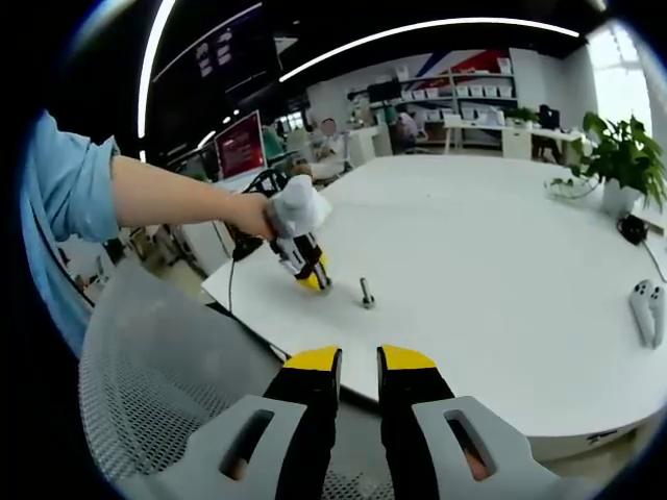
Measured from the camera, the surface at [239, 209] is 11.0 in away.
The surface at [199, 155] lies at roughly 165.9 in from the camera.
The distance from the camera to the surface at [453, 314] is 11.9 in.
